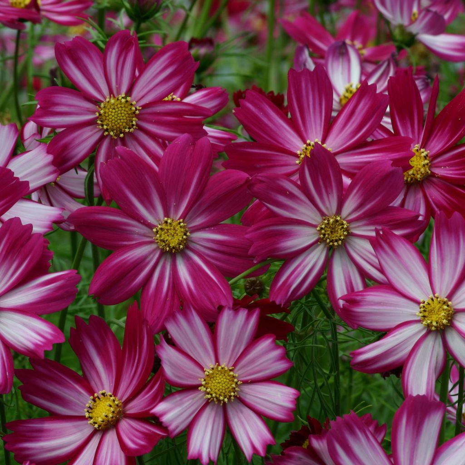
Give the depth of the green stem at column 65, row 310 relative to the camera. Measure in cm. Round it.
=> 46
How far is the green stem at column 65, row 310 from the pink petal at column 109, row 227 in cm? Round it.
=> 7
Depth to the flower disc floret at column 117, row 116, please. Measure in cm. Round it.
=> 43
